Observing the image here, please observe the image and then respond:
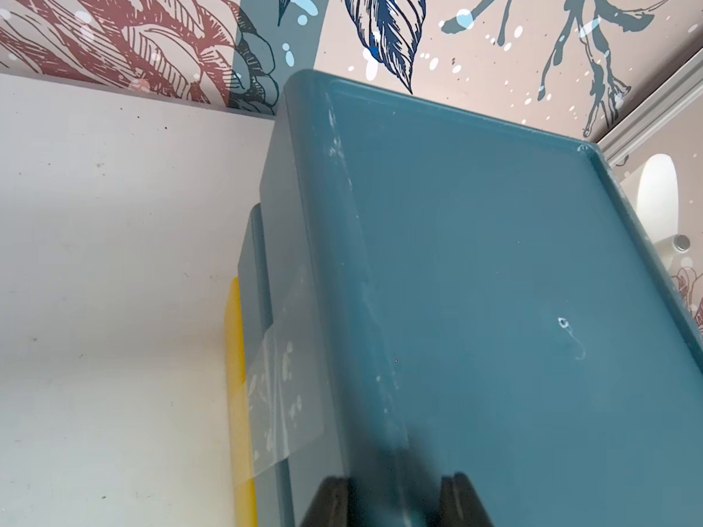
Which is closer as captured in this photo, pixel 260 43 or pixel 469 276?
pixel 469 276

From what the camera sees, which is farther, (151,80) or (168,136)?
(151,80)

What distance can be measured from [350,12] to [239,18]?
11.6 centimetres

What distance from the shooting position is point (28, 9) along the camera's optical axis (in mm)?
369

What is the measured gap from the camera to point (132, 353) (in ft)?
0.968

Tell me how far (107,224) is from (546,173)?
0.325 metres

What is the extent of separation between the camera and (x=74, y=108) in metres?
0.374

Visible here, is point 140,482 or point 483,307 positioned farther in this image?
point 140,482

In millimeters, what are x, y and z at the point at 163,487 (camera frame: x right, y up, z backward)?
(-118, -134, -263)

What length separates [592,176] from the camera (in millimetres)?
209

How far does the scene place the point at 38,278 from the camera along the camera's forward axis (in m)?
0.299

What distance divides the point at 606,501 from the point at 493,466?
4.6cm

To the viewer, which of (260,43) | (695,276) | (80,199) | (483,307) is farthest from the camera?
(695,276)

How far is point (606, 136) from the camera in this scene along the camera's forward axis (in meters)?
0.692

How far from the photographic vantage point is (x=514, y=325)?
137mm

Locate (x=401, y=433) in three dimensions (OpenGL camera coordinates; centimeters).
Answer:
(1.2, -3.8, -9.1)

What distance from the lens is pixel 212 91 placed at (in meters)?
0.462

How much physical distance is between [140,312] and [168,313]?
0.71 inches

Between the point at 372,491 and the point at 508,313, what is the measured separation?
0.081 m

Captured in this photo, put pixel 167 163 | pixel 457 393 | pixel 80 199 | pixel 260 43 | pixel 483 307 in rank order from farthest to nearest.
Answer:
1. pixel 260 43
2. pixel 167 163
3. pixel 80 199
4. pixel 483 307
5. pixel 457 393

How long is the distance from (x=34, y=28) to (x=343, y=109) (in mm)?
380

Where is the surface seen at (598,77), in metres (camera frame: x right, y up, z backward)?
(0.410, 0.287, -0.604)

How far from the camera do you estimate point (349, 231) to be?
0.117 meters
